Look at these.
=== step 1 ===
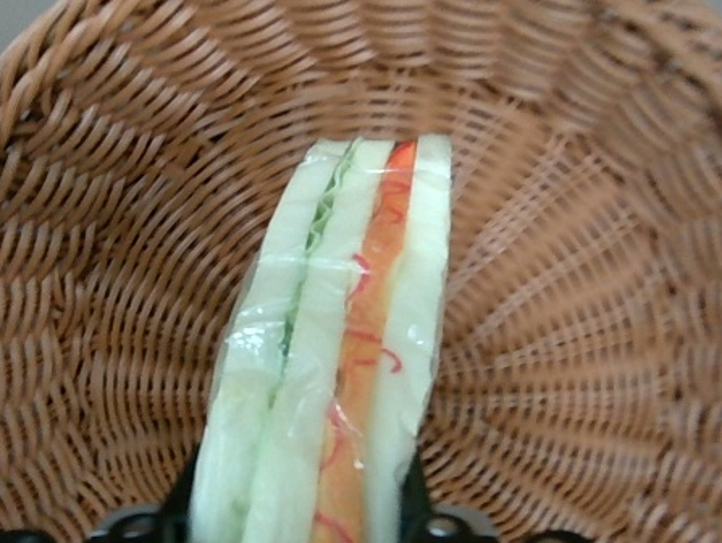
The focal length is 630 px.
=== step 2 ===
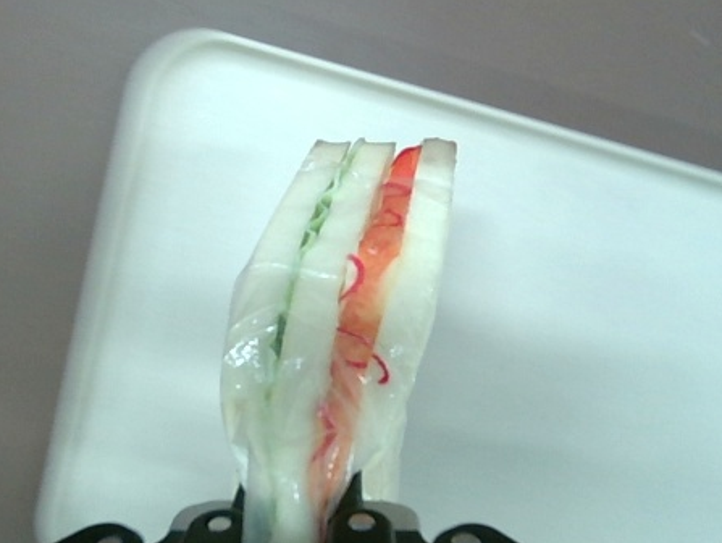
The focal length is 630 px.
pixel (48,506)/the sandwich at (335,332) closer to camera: The sandwich at (335,332).
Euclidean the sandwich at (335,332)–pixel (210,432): 7.5 inches.
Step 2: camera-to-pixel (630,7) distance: 11.0 inches.
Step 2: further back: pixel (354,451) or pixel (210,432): Pixel (210,432).
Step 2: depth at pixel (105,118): 11.0 inches.
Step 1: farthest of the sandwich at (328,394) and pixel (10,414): Pixel (10,414).
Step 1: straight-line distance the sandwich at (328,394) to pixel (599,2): 5.0 inches.
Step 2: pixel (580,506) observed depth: 12.1 inches.
